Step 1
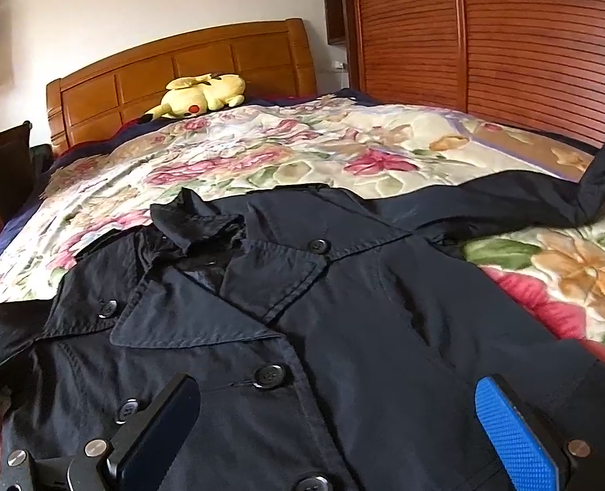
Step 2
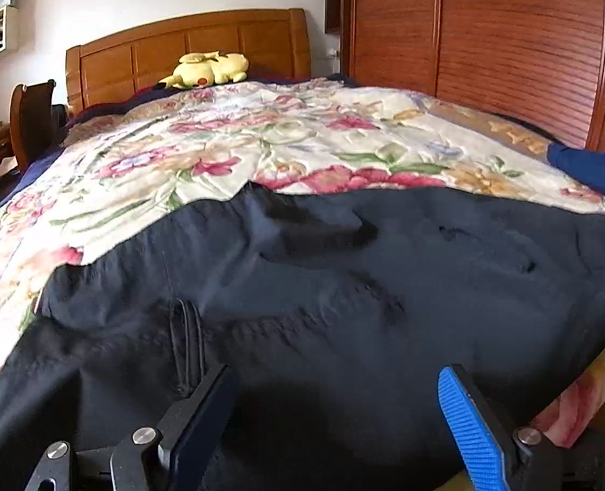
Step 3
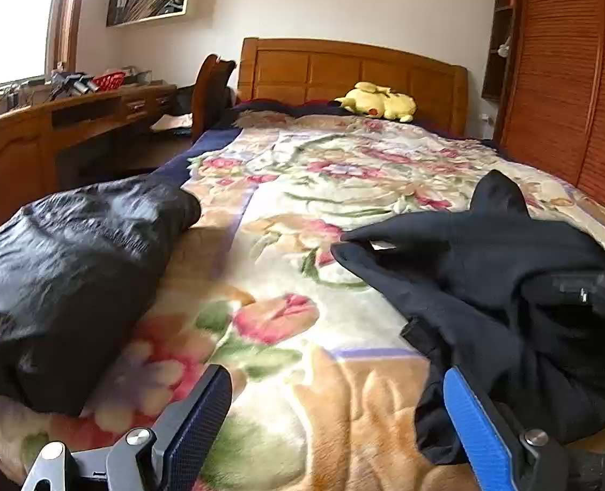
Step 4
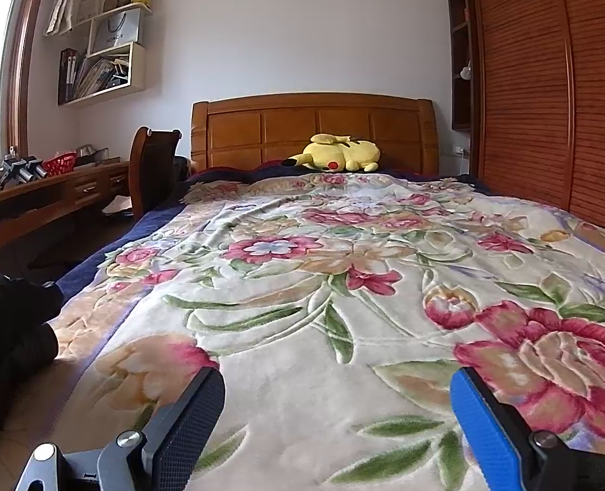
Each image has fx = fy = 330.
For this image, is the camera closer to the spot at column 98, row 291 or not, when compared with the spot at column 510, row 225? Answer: yes
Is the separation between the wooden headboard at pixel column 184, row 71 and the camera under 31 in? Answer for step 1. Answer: no
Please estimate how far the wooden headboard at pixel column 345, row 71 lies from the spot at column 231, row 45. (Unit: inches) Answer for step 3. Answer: Around 28.3 in, point to point.
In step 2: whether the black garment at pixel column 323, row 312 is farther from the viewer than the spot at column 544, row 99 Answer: no
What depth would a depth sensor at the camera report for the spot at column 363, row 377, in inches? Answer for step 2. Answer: 5.5 in or so.
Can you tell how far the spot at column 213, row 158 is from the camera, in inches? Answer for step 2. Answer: Around 23.5 in.
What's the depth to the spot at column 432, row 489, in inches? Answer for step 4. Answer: The camera is 6.6 in from the spot at column 432, row 489.
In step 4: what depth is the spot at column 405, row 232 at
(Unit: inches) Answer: The camera is 29.5 in from the spot at column 405, row 232.
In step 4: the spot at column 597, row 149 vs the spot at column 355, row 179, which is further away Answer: Looks like the spot at column 355, row 179.
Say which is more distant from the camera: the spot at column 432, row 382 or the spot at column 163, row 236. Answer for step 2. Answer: The spot at column 163, row 236.
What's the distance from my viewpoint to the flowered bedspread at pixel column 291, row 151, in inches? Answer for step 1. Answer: About 28.8 in.
